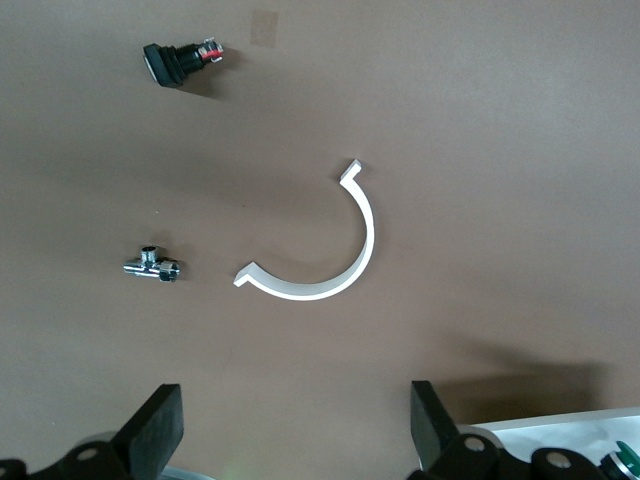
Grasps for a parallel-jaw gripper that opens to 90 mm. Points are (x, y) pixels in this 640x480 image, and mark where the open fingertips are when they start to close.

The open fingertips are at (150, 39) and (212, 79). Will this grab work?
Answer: Yes

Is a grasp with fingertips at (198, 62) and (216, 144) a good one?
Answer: No

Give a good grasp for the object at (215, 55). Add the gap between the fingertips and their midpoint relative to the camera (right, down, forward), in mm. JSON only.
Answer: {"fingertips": [[162, 29], [203, 88]], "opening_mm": 58, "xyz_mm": [-127, -169, 352]}

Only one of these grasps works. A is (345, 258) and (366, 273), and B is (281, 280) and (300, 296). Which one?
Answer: A

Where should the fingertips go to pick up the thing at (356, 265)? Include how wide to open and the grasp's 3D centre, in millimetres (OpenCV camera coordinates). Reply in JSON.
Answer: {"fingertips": [[338, 265], [357, 283]], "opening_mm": 31, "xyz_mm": [29, 34, 444]}

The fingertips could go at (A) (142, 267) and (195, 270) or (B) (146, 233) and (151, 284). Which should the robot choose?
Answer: B

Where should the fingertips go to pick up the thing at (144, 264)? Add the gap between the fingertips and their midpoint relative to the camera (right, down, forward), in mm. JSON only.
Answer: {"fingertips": [[152, 238], [152, 280]], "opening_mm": 56, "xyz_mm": [-200, 19, 455]}

